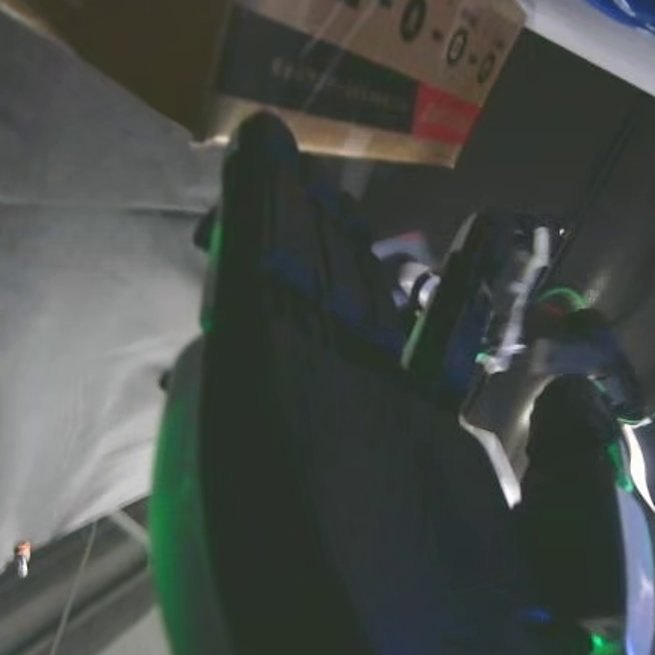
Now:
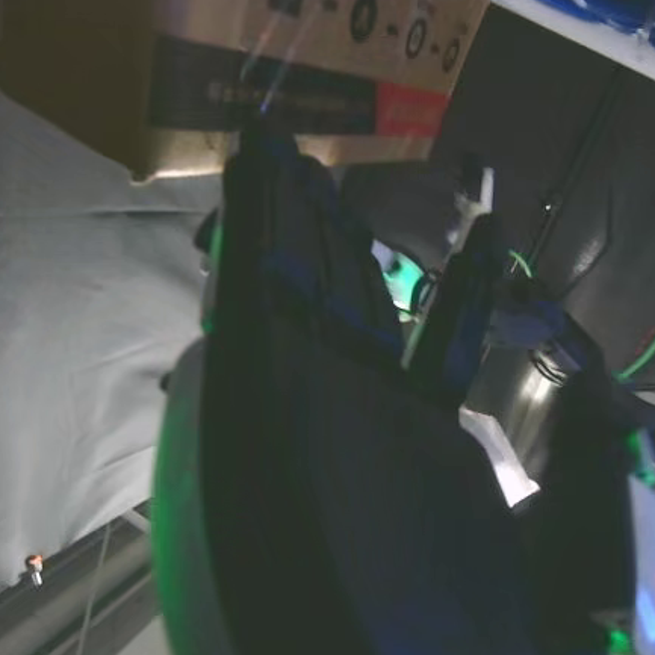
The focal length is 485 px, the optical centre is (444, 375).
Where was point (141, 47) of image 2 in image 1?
[216, 19]
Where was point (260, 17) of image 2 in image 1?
[325, 4]
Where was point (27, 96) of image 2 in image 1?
[100, 59]
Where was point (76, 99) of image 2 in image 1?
[147, 64]
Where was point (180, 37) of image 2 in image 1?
[253, 13]
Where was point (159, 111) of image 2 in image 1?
[225, 80]
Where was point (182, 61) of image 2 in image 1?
[251, 36]
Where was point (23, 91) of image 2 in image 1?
[96, 55]
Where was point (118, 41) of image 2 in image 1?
[195, 12]
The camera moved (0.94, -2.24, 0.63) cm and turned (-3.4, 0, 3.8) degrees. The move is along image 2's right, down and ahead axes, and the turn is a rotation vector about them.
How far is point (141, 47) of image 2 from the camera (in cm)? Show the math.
Same point in image 1: (216, 19)
Lens distortion: too large to triangulate
Estimated depth ≈ 14.4 cm
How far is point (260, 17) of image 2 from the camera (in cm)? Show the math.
Same point in image 1: (325, 4)
Lens distortion: too large to triangulate
Estimated depth ≈ 16.7 cm
